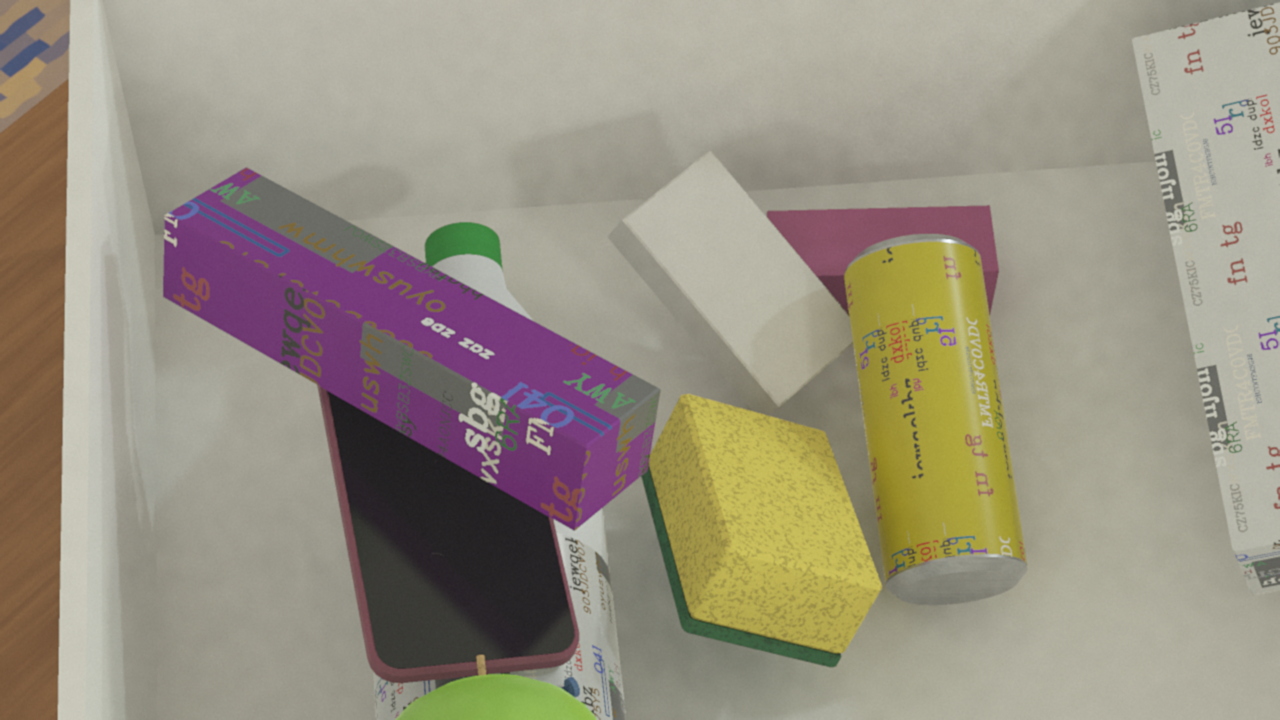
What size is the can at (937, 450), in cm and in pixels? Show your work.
True span ≈ 14.0 cm
Edge pixels: (905, 236), (960, 602)
Span in the image = √((960 − 905)² + (602 − 236)²) = 370 px
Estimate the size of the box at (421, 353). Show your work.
True span ≈ 19.2 cm
Edge pixels: (166, 214), (642, 474)
Span in the image = √((642 − 166)² + (474 − 214)²) = 542 px
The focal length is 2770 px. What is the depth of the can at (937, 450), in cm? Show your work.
Depth = focal length × true span / span in the image = 2770 × 14.0 / 370 = 104.8 cm
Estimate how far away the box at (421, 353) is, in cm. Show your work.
Depth = focal length × true span / span in the image = 2770 × 19.2 / 542 = 98.1 cm
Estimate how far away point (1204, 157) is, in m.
1.033
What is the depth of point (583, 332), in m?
1.126
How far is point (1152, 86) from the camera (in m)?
1.050
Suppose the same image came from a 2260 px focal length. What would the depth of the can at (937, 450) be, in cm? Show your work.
Depth = focal length × true span / span in the image = 2260 × 14.0 / 370 = 85.5 cm
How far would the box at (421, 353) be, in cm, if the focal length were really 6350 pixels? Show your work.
Depth = focal length × true span / span in the image = 6350 × 19.2 / 542 = 224.9 cm
